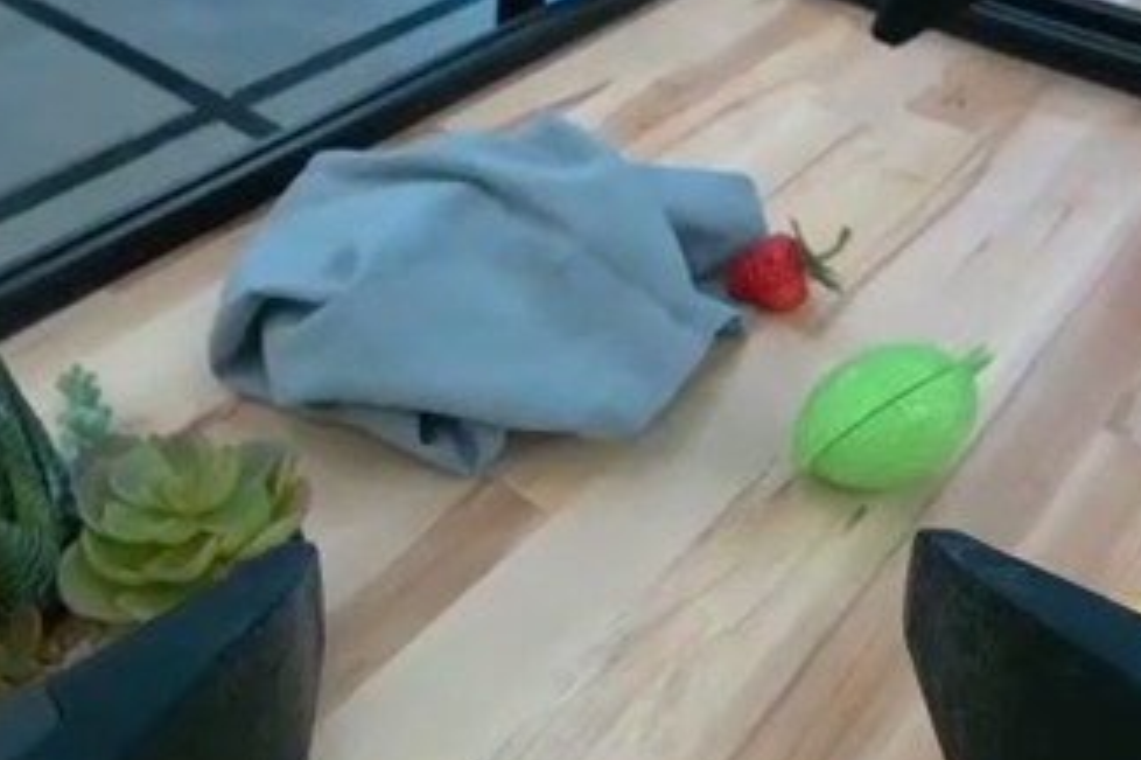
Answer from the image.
Q1. which way does the grey cloth located at 474,302 need to move to get to the potted plant located at 8,541? left or right?
A1. Left

Q2. Fingers open to 9.4 cm. Is the grey cloth located at 474,302 too wide for them?
A2. Yes

Q3. Looking at the potted plant located at 8,541, would the grey cloth located at 474,302 have to come closer to the camera or go farther from it to end up there?
A3. Closer

